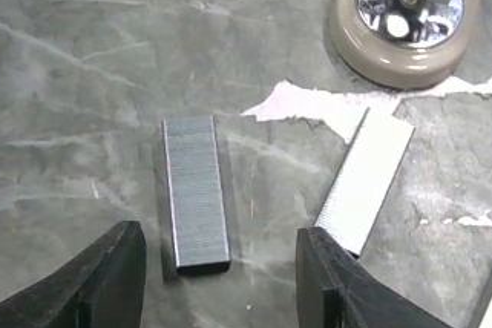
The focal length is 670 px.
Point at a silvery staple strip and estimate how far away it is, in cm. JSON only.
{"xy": [365, 177], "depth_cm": 15.8}
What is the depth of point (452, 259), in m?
0.156
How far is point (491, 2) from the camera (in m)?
0.185
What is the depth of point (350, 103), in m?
0.171
